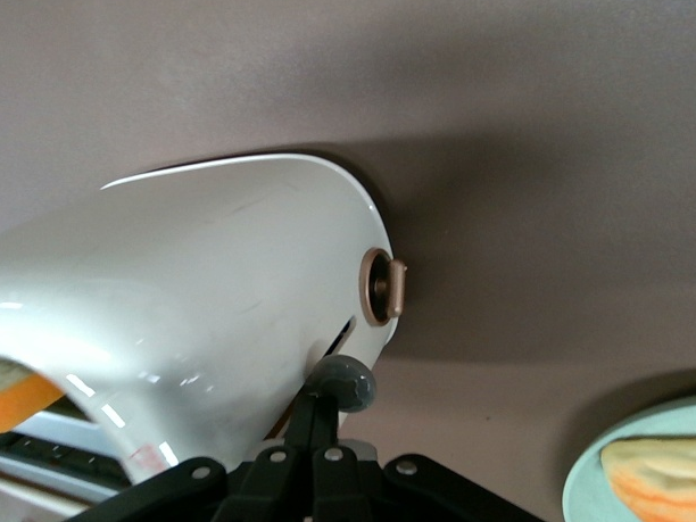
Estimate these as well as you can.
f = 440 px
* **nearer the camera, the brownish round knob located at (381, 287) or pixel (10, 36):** brownish round knob located at (381, 287)
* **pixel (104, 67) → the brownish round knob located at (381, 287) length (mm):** 228
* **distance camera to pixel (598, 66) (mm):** 179
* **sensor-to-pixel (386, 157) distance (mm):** 232
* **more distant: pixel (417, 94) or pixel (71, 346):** pixel (417, 94)
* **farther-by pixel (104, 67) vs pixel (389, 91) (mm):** 61
